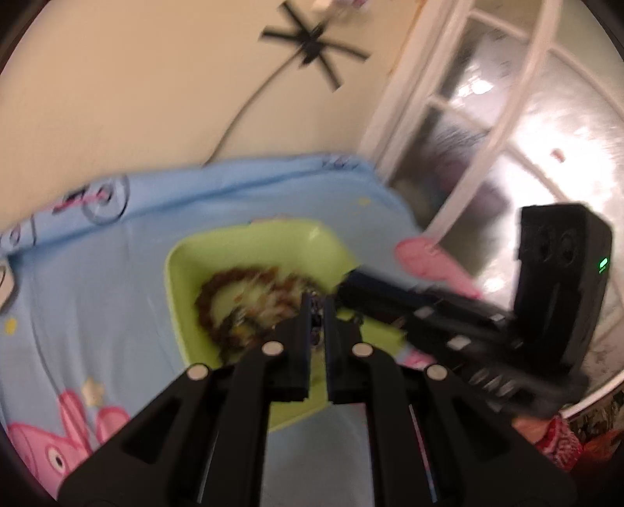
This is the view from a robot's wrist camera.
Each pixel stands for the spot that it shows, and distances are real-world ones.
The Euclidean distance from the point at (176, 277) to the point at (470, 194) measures 51 centimetres.
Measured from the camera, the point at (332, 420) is 17 centimetres away.
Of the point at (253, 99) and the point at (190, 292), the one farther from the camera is the point at (253, 99).
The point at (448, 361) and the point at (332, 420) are 14 centimetres apart.
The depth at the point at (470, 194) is 41 centimetres.
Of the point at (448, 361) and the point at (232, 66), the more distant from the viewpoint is the point at (232, 66).
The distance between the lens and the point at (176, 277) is 17 centimetres.
